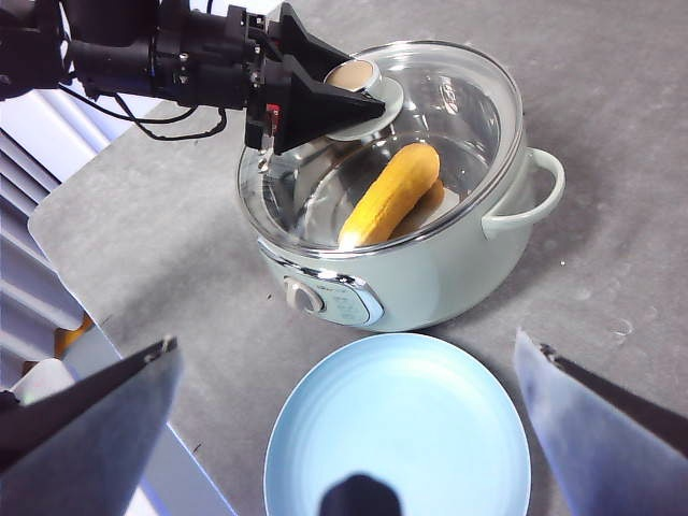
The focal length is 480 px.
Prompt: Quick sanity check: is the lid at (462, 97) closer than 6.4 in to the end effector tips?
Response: No.

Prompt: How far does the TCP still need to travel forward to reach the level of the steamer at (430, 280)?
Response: 8 in.

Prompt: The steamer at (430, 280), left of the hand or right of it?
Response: Right.

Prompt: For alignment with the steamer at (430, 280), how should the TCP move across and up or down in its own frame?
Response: Right: 2 in, down: 3 in.

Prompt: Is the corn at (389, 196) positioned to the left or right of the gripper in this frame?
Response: Right.

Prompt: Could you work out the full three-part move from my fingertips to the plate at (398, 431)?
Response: Right: 1 in, down: 8 in, forward: 7 in.

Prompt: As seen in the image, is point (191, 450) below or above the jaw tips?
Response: Below.

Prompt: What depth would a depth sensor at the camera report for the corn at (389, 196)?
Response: 17 in.

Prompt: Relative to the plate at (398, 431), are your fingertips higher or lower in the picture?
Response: Higher.

